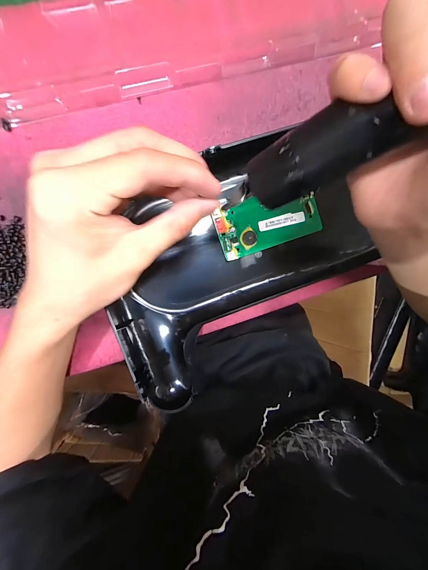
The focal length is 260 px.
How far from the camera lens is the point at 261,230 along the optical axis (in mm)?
266

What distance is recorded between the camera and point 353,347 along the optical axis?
61.4 cm

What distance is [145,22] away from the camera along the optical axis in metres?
0.244

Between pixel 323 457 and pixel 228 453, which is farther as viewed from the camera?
pixel 228 453

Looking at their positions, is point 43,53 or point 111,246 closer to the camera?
point 111,246

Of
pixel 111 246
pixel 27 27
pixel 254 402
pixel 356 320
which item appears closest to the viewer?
pixel 111 246

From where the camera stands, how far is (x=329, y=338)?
639mm

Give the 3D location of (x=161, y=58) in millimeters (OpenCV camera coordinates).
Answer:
(-50, -214, 248)

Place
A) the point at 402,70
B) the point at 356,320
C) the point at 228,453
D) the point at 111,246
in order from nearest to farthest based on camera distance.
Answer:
1. the point at 402,70
2. the point at 111,246
3. the point at 228,453
4. the point at 356,320

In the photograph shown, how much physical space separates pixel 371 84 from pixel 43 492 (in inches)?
13.80

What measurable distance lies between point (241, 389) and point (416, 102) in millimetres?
392

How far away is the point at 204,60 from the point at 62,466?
41.0 cm

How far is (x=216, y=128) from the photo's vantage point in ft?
0.865

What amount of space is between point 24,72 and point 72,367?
10.81 inches

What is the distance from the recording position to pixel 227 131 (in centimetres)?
26.4

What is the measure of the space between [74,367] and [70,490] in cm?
10.4

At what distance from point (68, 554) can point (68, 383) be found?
75.0 cm

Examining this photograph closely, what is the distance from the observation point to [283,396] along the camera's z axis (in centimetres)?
40.0

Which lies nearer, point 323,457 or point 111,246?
point 111,246

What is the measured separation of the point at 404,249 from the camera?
0.165 m

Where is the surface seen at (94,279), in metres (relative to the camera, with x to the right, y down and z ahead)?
(-0.064, -0.003, 0.142)

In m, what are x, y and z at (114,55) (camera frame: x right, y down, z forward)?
(-0.091, -0.212, 0.242)

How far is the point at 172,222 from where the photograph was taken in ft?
0.486
